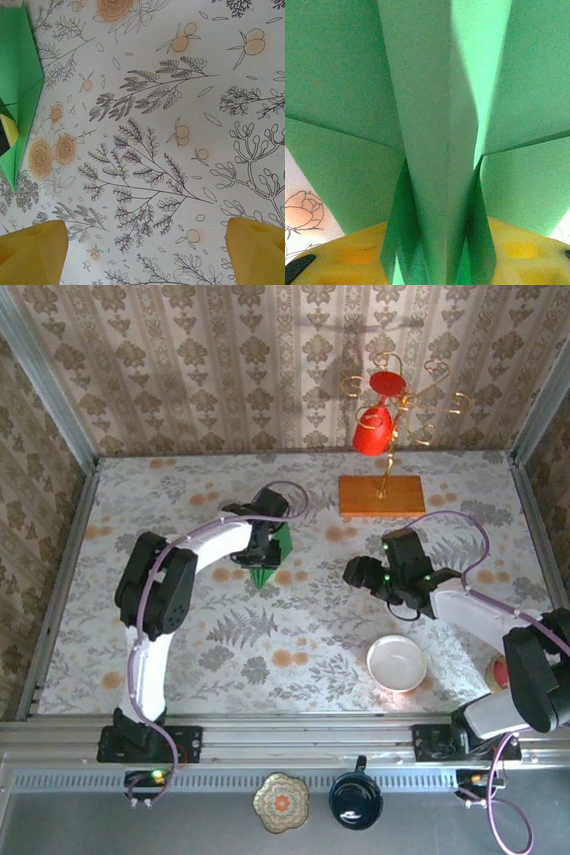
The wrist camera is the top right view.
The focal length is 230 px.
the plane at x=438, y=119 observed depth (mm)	67
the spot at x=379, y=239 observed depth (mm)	72
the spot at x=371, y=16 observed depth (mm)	78
